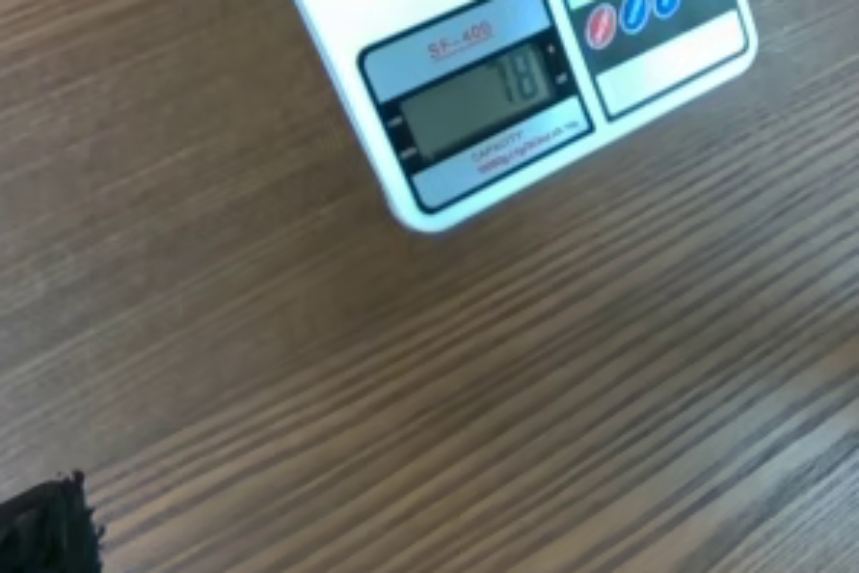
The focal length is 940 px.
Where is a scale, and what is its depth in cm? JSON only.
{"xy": [524, 33], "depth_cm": 30.3}
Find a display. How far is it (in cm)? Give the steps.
Pixel: (498, 91)
Endpoints: (410, 134), (545, 67)
Apparent size = sqrt((545 - 410)^2 + (134 - 67)^2) = 151 px
Actual size: about 5.0 cm
Distance from the camera = focal length * actual size / apparent size = 940 * 5.0 / 151 = 31.1 cm
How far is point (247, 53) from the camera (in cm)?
28.6
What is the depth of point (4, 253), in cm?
25.8
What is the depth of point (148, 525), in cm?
27.3
